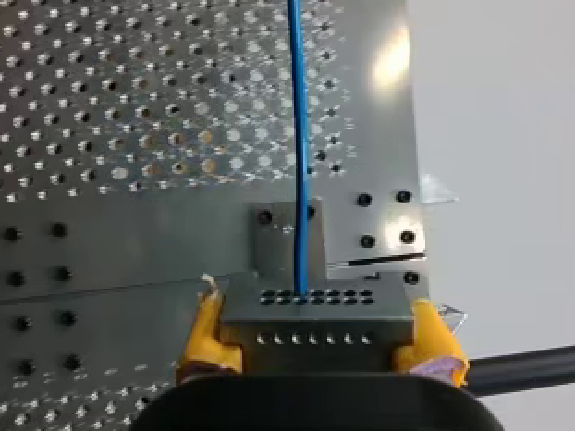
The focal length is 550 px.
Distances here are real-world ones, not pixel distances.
Between the spot at <396, 239> and the spot at <555, 322>, the distance is 16.0cm.
The Euclidean distance from the spot at <400, 182> to the spot at <511, 130> measures 10.4cm.
The image puts the spot at <396, 239> at a depth of 40.4cm.
The range from the camera to the spot at <400, 182> is 40.5cm.
A string stretched from the spot at <361, 252> to the spot at <487, 274> would measure 10.8cm.
Along the camera's viewing axis, the spot at <361, 252> is 40.2cm out.
The spot at <121, 74> sits 39.0cm from the camera.
